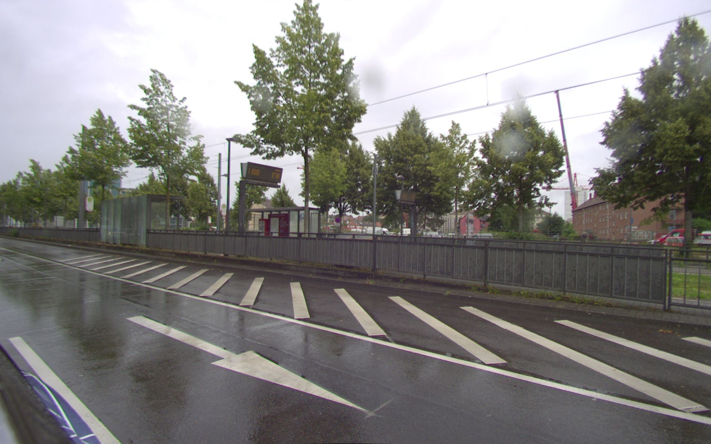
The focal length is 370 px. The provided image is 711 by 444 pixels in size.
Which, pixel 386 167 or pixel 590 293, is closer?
pixel 590 293

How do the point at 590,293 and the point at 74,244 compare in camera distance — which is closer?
the point at 590,293

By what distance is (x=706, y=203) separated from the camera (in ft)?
81.5

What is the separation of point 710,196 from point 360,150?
1166 inches

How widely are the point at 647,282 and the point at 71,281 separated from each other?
13485mm

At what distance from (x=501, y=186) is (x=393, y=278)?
2441 centimetres

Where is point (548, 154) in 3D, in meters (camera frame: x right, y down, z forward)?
(14.46, -4.74, 26.94)

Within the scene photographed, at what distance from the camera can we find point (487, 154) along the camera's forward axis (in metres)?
29.5

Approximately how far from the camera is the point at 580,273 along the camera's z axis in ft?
21.4

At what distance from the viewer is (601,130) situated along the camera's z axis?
26291mm

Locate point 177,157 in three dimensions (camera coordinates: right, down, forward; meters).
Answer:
(-8.16, -2.91, 17.42)

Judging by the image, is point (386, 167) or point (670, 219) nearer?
point (670, 219)

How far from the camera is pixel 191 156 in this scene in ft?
58.5

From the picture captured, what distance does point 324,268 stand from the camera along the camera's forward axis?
34.5 feet

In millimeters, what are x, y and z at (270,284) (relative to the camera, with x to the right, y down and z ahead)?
(-2604, 2035, 12074)

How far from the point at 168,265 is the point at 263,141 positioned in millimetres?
6401

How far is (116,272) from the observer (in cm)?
1268

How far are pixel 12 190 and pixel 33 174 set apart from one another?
8.12 m

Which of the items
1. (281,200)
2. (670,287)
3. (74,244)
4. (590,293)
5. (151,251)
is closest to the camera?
(670,287)

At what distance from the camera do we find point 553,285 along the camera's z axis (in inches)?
266

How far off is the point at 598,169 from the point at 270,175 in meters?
24.5

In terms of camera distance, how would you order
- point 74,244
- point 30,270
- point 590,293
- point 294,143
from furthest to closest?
1. point 74,244
2. point 30,270
3. point 294,143
4. point 590,293

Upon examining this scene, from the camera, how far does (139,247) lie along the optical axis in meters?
19.2
